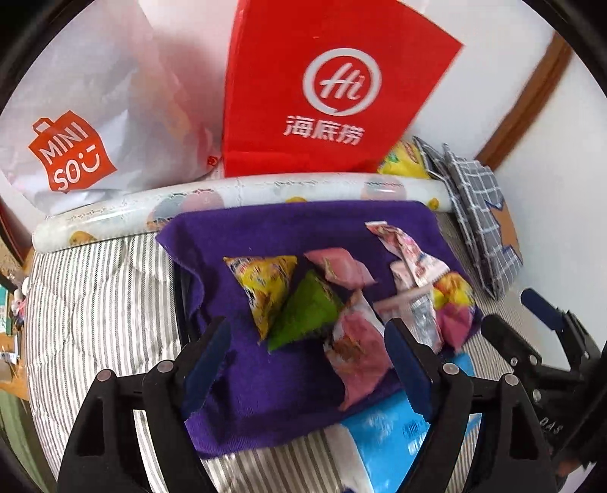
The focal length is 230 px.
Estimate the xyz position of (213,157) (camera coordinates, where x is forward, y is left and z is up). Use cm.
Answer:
(28.1, 13.1, 13.8)

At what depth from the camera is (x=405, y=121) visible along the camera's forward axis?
0.801 feet

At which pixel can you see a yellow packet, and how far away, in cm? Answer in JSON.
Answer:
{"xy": [265, 288], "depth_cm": 17.2}

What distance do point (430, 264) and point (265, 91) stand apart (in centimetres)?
24.6

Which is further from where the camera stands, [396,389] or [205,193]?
[205,193]

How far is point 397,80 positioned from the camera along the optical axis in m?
0.189

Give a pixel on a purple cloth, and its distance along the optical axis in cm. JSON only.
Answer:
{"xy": [265, 231], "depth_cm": 24.4}

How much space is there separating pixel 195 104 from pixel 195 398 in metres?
0.289

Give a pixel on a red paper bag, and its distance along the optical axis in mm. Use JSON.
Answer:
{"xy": [326, 87], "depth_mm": 192}

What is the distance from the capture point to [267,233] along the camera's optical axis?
0.806 feet

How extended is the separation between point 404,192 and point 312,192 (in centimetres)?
14.7

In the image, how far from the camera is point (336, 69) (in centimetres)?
17.4

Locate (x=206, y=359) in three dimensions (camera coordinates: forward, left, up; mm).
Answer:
(80, 40, -40)

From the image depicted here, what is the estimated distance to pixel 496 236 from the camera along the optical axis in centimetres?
37.9

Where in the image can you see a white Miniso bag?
(76,151)

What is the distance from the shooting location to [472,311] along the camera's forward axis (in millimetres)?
196

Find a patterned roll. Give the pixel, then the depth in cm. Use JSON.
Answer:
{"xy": [235, 197], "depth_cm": 21.8}

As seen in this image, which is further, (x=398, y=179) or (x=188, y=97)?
(x=398, y=179)

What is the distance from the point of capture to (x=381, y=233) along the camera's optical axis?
0.943 ft

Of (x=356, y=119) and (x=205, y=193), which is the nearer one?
(x=205, y=193)

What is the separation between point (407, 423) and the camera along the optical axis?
0.444ft

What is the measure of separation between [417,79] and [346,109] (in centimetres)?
9.6
